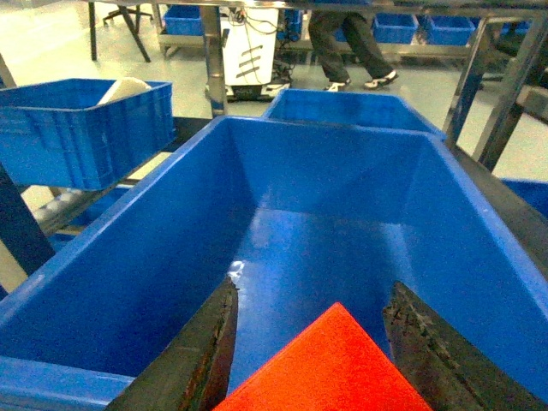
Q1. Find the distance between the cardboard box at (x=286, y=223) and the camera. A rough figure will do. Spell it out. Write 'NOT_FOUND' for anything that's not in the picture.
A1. NOT_FOUND

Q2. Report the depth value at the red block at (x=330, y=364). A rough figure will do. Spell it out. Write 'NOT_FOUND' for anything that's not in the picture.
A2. seven centimetres

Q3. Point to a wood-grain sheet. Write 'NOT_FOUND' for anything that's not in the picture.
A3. NOT_FOUND

